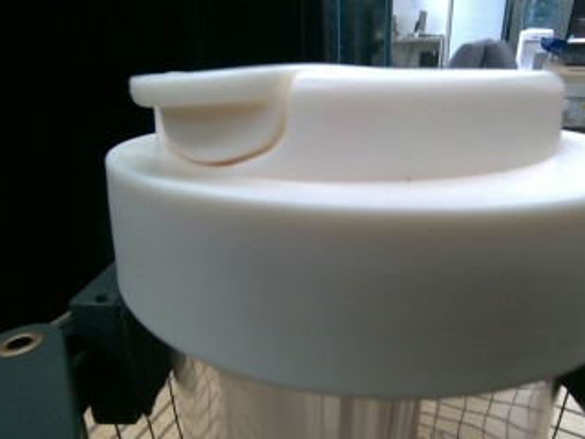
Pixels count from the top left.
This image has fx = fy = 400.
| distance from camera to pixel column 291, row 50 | 1.169 metres |
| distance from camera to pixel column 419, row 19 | 3.992 metres |
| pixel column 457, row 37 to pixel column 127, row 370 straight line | 4.690 metres |
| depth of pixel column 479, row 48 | 2.834 metres |
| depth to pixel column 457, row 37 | 3.987 metres |
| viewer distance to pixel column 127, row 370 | 0.074 metres |
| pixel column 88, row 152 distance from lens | 1.081 metres |
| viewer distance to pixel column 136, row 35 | 1.151 metres |
